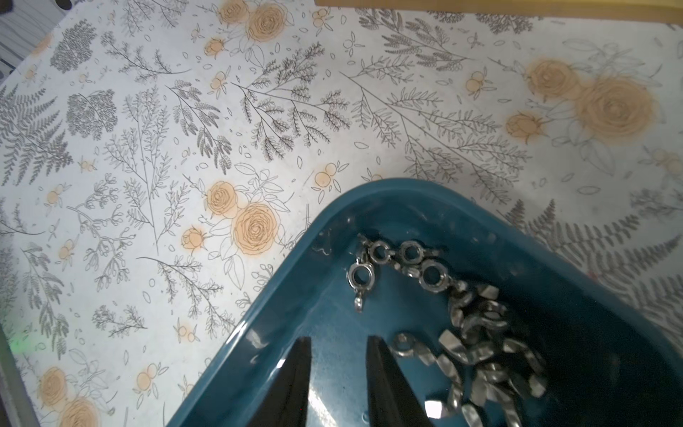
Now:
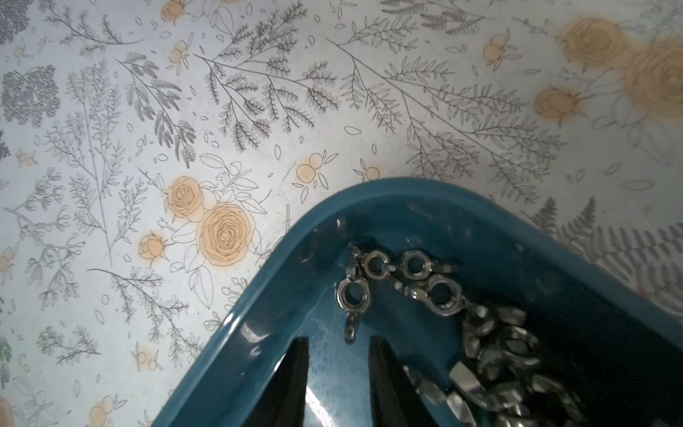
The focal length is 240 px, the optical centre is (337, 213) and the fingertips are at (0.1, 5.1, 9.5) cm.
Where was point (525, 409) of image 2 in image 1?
[498, 365]
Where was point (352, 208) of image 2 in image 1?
[362, 200]
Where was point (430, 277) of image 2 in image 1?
[423, 262]
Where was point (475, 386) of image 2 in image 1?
[458, 346]
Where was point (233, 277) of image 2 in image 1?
[261, 263]
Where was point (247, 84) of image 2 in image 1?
[275, 107]
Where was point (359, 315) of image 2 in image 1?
[366, 291]
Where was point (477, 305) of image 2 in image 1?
[459, 281]
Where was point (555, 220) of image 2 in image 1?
[523, 217]
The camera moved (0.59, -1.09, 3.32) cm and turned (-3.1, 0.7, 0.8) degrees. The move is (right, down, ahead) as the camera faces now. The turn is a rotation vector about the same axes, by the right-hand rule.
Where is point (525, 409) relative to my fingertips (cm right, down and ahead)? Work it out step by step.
Same point in image 1: (498, 365)
Lens distortion: small
Without the rotation = (498, 365) rotated by (3.1, -0.7, -0.8) degrees = (491, 344)
Disparity in y = 344 - 409 = -65 px
Pixels from centre = 344 - 213 = 131 px
Depth = (focal length * move down - pixels from centre * move ahead) / disparity = (240 * (-1.09) - 131 * 3.32) / (-65) = (-261.6 - 434.92) / (-65) = -696.52 / (-65) = 10.7 cm
Right of the camera: about 8.4 cm
Down from the camera: about 8.2 cm
Offset = (right, down, depth) - fingertips = (8.4, 8.2, 10.7) - (0.1, 5.1, 9.5) = (8.3, 3.1, 1.2) cm
Would the fingertips close on that exact spot? no
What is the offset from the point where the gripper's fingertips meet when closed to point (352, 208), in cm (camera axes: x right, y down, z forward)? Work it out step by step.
Same point in image 1: (362, 200)
Lens distortion: small
Without the rotation = (362, 200) rotated by (3.1, -0.7, -0.8) degrees = (359, 187)
Disparity in y = 187 - 208 = -21 px
Pixels from centre = 187 - 213 = -26 px
Depth = (focal length * move down - pixels from centre * move ahead) / disparity = (240 * (-1.09) - (-26) * 3.32) / (-21) = (-261.6 - (-86.32)) / (-21) = -175.28 / (-21) = 8.3 cm
Right of the camera = (x - centre x) * depth / focal length = (352 - 337) * 8.3 / 240 = 0.5 cm
Down from the camera = (y - centre y) * depth / focal length = (208 - 213) * 8.3 / 240 = -0.2 cm
Offset = (right, down, depth) - fingertips = (0.5, -0.2, 8.3) - (0.1, 5.1, 9.5) = (0.4, -5.3, -1.2) cm
Would the fingertips close on that exact spot? no
